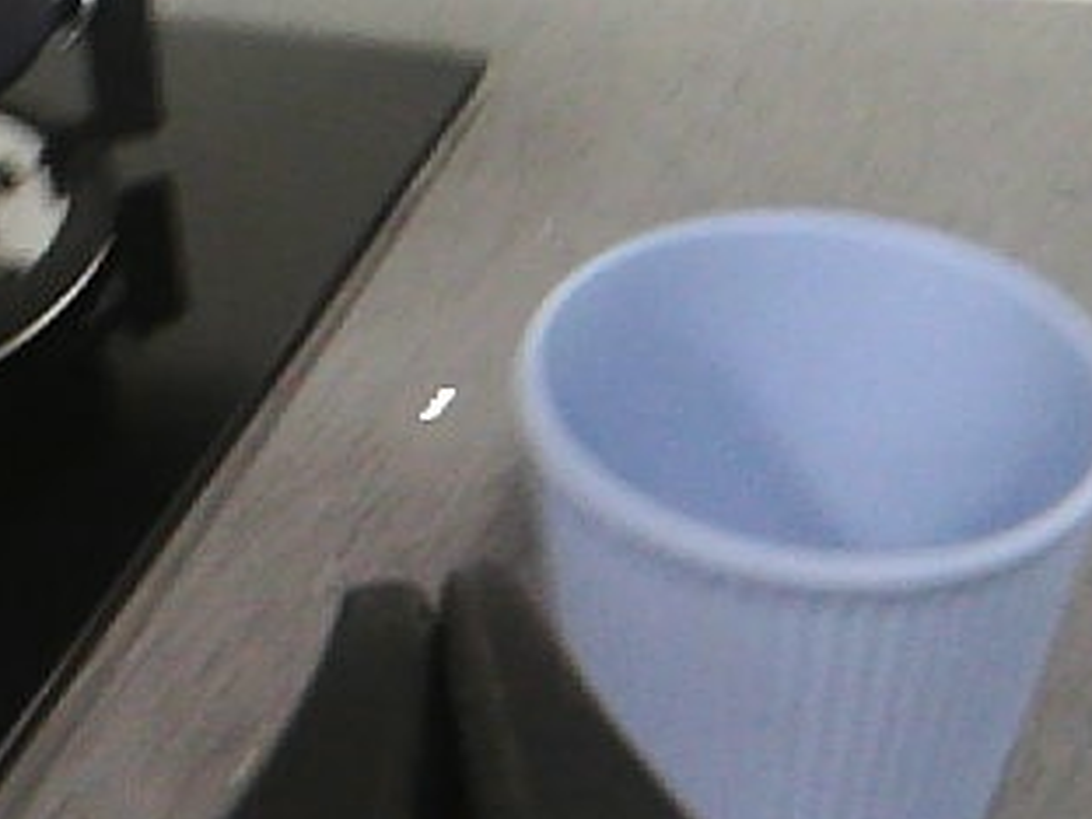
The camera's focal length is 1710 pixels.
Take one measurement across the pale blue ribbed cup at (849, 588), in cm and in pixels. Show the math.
Real size ~ 7.1 cm
Opposite edges: (532, 462), (1039, 663)
Size in pixels = sqrt((1039 - 532)**2 + (663 - 462)**2) = 545 px
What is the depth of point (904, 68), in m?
0.553
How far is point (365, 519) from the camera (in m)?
0.378
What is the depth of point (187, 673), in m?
0.341
